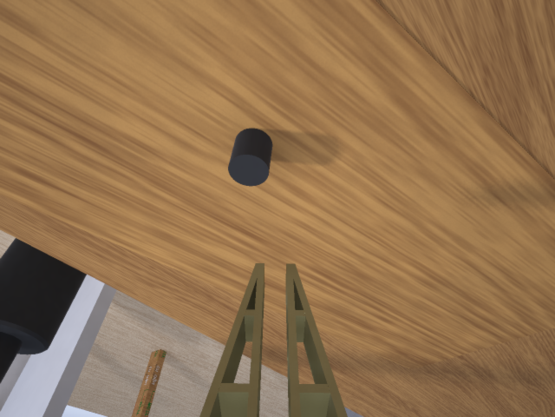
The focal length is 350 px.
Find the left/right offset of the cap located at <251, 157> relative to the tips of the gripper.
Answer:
left 0.5 inches
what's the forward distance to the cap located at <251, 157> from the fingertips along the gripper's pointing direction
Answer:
1.5 inches
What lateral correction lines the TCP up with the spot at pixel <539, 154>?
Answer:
right 5.4 inches
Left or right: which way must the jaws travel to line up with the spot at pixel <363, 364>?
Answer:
right
